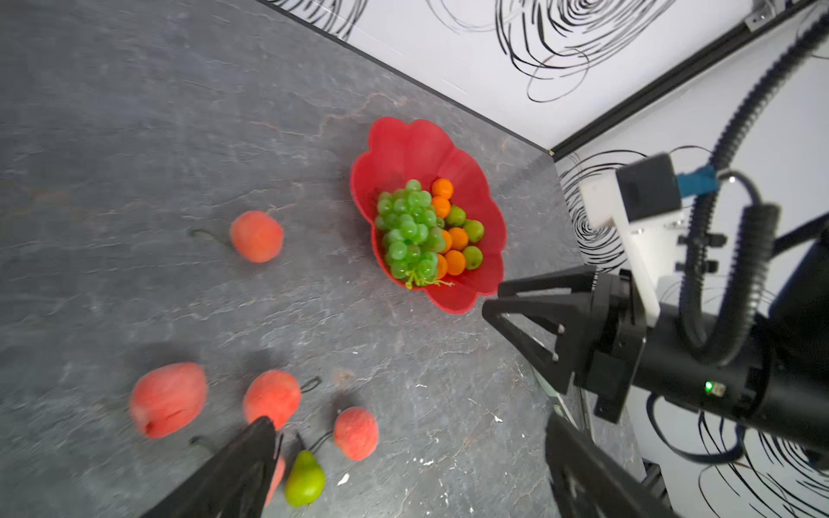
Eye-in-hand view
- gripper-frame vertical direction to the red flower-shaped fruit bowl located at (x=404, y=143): Up.
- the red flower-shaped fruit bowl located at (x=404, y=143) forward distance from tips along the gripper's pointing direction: 361 mm.
